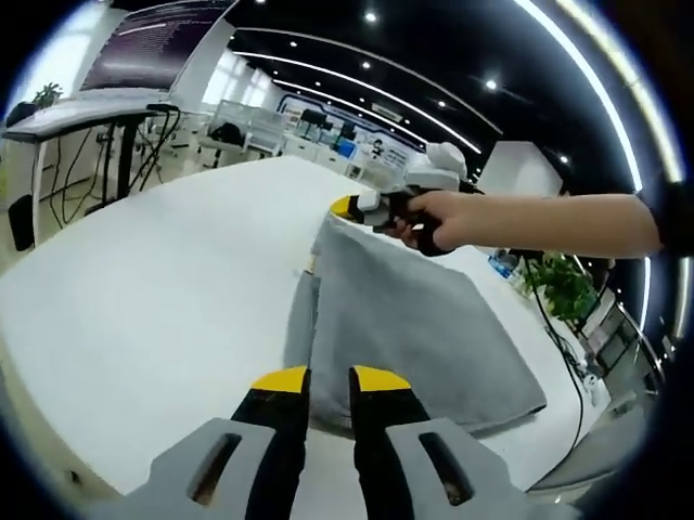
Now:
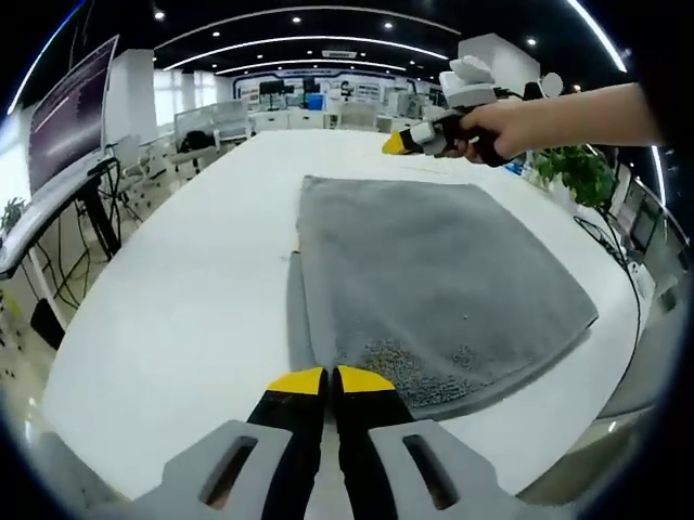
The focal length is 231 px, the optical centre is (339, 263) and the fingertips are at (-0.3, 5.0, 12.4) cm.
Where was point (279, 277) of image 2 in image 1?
[287, 290]
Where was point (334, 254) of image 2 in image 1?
[339, 287]
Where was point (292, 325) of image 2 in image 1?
[292, 334]
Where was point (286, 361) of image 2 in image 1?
[280, 363]
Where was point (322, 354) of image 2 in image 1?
[316, 367]
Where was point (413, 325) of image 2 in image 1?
[398, 364]
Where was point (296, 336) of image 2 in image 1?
[294, 345]
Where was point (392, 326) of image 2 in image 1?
[382, 359]
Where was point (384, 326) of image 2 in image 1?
[376, 357]
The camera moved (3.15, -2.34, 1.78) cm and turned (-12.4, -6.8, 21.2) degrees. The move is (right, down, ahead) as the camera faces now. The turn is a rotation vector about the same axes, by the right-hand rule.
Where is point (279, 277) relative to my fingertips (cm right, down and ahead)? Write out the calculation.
Match in image 1: (287, 290)
Lens distortion: small
With the camera's turn undone = (287, 290) rotated by (12.4, 6.8, -21.2) degrees = (319, 252)
Parallax in x = 319 - 279 = 40 px
Pixels from centre = 319 - 339 = -20 px
Depth = (focal length * move right - pixels from centre * move ahead) / parallax = (231 * 3.15 - (-20) * 1.78) / 40 = (727.65 - (-35.6)) / 40 = 763.25 / 40 = 19.1 cm
Right of the camera = (x - centre x) * depth / focal length = (279 - 339) * 19.1 / 231 = -5.0 cm
Down from the camera = (y - centre y) * depth / focal length = (277 - 263) * 19.1 / 231 = 1.2 cm
Offset = (right, down, depth) - fingertips = (-5.0, 1.2, 19.1) - (-0.3, 5.0, 12.4) = (-4.7, -3.8, 6.7) cm
Between the fingers? no
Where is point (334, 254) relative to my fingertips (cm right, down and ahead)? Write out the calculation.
Match in image 1: (339, 287)
Lens distortion: small
With the camera's turn undone = (339, 287) rotated by (12.4, 6.8, -21.2) degrees = (366, 231)
Parallax in x = 366 - 334 = 32 px
Pixels from centre = 366 - 339 = 27 px
Depth = (focal length * move right - pixels from centre * move ahead) / parallax = (231 * 3.15 - 27 * 1.78) / 32 = (727.65 - 48.06) / 32 = 679.59 / 32 = 21.2 cm
Right of the camera = (x - centre x) * depth / focal length = (334 - 339) * 21.2 / 231 = -0.5 cm
Down from the camera = (y - centre y) * depth / focal length = (254 - 263) * 21.2 / 231 = -0.8 cm
Offset = (right, down, depth) - fingertips = (-0.5, -0.8, 21.2) - (-0.3, 5.0, 12.4) = (-0.2, -5.8, 8.8) cm
Between the fingers? no
